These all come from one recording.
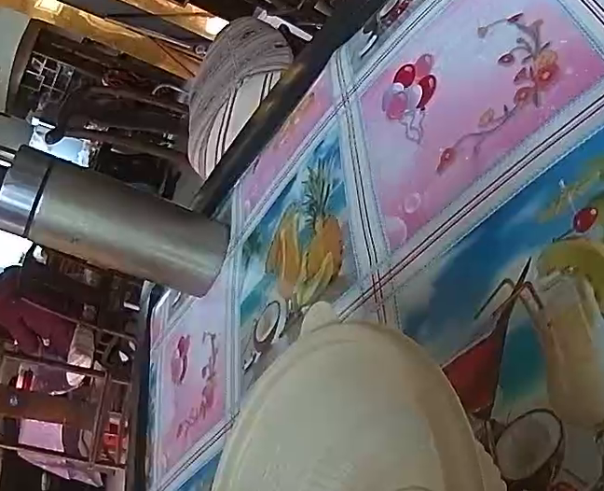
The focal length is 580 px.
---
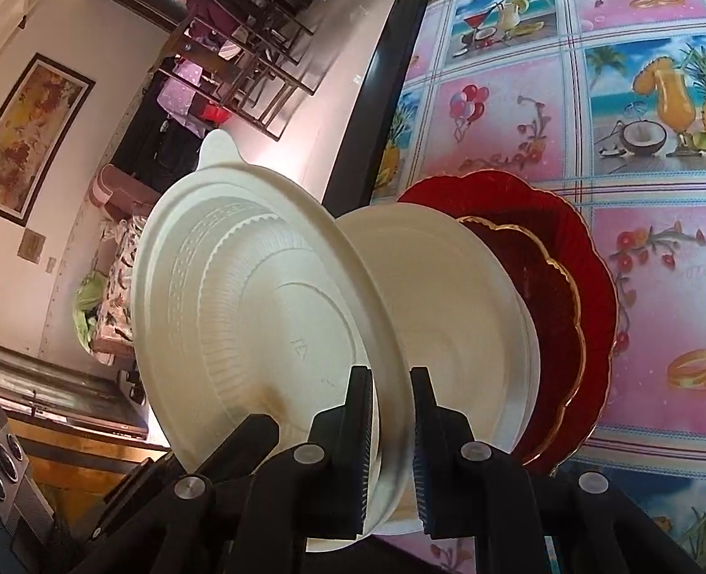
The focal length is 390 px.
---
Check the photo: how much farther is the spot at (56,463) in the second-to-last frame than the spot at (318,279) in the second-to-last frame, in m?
3.25 metres
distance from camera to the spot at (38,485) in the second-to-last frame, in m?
3.70 metres
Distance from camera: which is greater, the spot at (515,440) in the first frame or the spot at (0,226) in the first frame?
the spot at (0,226) in the first frame
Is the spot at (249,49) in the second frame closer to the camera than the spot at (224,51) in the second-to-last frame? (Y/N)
N
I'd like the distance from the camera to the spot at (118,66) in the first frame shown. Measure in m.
5.38 metres
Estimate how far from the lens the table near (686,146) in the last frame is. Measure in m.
0.16 metres
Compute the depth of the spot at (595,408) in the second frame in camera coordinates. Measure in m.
0.14 metres
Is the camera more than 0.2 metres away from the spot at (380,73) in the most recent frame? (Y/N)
Y
